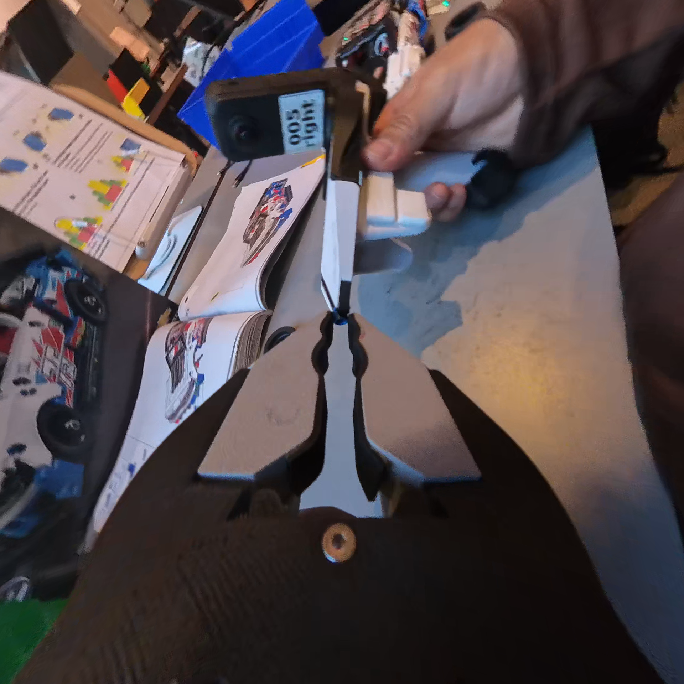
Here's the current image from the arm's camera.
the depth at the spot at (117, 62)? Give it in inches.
approximately 116 in
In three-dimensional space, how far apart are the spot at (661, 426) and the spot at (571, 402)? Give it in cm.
approximately 3 cm
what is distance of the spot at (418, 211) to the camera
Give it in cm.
approximately 16 cm
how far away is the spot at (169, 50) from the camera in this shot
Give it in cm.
approximately 348 cm
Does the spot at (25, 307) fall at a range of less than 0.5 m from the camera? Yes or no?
yes
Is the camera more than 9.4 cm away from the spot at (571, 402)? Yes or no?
yes
